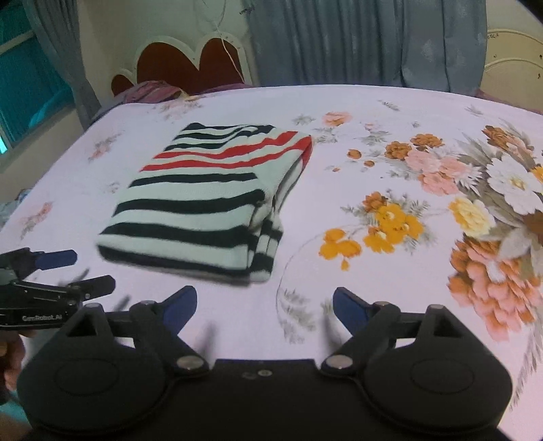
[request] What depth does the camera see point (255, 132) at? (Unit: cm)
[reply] 35.0cm.
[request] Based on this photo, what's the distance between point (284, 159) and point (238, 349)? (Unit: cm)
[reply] 21.5cm.
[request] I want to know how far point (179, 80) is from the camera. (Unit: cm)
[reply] 164.4cm.
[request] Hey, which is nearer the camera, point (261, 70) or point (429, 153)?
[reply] Point (429, 153).
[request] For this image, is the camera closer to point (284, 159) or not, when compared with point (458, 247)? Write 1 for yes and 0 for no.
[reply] 0
